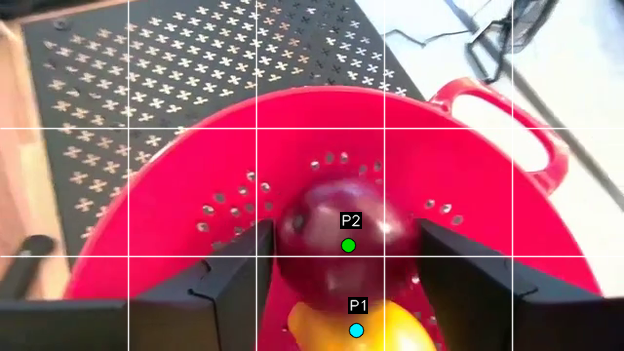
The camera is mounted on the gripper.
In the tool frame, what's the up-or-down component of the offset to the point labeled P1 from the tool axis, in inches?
down: 1.2 inches
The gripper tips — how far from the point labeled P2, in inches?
0.5 inches
